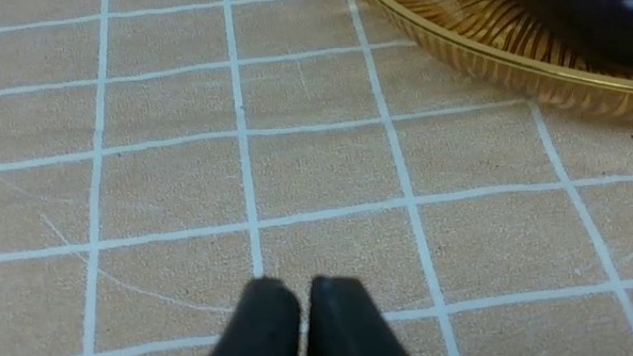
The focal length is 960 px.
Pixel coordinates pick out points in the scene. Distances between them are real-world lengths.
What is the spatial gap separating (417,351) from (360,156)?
2.86 inches

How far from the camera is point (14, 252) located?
281 mm

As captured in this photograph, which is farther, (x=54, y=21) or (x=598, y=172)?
(x=54, y=21)

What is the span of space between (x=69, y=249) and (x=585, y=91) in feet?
0.518

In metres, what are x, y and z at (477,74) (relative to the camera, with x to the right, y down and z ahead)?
(0.051, -0.033, 0.308)

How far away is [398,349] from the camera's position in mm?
98

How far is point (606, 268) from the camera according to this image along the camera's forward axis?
10.55 inches

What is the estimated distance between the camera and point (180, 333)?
25.9 cm

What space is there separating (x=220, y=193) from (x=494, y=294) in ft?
0.284

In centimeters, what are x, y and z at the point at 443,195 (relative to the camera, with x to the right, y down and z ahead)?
(3.8, 0.5, 28.8)

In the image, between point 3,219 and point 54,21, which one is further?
point 54,21

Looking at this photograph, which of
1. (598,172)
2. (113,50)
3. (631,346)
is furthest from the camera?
(113,50)

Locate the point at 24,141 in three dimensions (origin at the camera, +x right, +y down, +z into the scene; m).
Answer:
(-0.096, -0.012, 0.313)

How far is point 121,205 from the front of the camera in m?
0.292

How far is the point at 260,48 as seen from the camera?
13.47 inches

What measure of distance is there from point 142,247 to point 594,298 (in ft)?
0.411

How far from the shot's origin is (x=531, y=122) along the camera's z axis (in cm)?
30.9

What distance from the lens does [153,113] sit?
0.321 m

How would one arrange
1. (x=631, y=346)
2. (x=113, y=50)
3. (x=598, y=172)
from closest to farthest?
(x=631, y=346)
(x=598, y=172)
(x=113, y=50)

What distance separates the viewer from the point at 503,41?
0.338 meters

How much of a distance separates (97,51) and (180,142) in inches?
2.42

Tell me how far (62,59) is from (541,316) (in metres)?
0.191

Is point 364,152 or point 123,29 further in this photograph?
point 123,29
